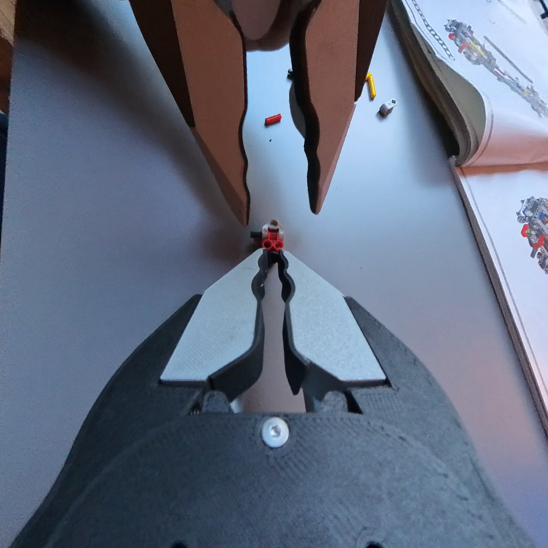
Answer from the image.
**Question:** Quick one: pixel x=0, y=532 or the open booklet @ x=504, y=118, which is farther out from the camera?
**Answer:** I'd go with the open booklet @ x=504, y=118.

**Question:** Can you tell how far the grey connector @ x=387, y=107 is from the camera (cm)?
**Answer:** Somewhere near 21.5 cm.

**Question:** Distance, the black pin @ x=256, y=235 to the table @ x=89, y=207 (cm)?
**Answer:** Best guess: 12.1 cm.

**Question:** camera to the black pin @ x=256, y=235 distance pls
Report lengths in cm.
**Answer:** That's 16.8 cm.

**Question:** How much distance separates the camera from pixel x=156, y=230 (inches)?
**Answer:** The depth is 6.6 in.

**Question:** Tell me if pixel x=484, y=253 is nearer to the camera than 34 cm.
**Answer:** yep

